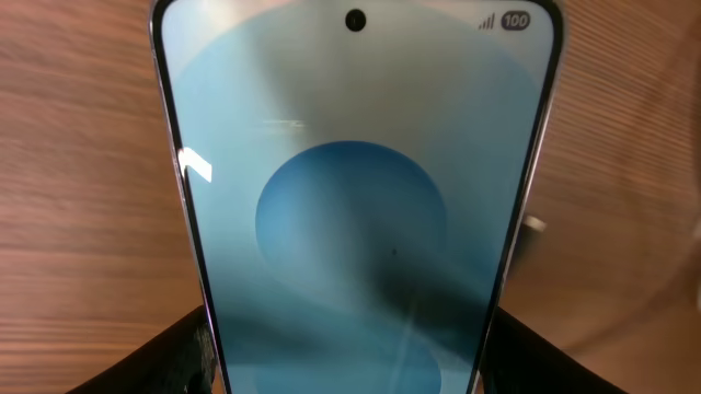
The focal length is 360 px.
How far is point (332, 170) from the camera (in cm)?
7.1
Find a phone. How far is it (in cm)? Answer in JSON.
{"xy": [356, 107], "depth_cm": 6.6}
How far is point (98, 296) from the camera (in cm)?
16.1
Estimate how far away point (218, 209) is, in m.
0.073
